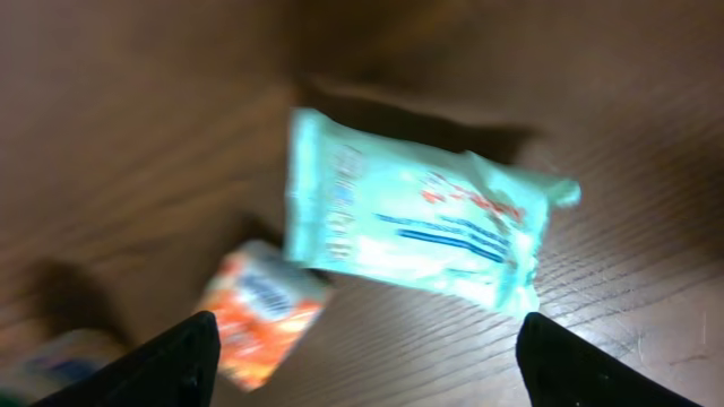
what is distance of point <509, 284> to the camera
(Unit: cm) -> From where the picture was taken, point <509, 284> is about 16.3cm away.
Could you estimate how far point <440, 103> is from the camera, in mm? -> Measured from the camera, point <440, 103> is 175mm away.
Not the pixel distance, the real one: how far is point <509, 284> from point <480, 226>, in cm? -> The straight-line distance between point <509, 284> and point <480, 226> is 3.1cm.
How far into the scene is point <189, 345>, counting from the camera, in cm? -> In this image, the depth of point <189, 345> is roughly 8.4cm.
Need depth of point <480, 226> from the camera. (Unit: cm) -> Point <480, 226> has a depth from the camera of 15.6cm.
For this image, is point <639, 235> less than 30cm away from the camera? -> Yes
